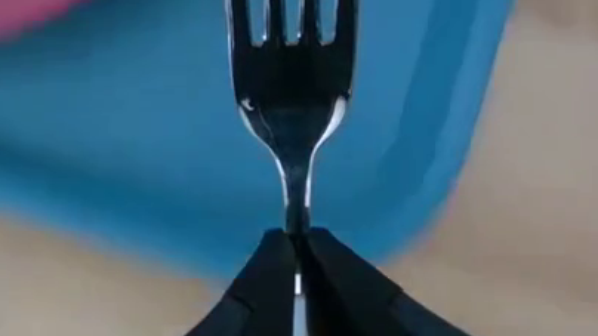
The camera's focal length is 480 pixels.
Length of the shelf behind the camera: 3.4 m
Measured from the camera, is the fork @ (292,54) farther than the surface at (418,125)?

no

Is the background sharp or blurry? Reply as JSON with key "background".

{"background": "blurry"}

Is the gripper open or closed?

The gripper is closed, with its fingertips together.

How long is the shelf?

The shelf is 3.4 m long.

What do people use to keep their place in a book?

A bookmark

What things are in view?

Fork, black gripper fingers, blue tray-like object, pink object, beige surface

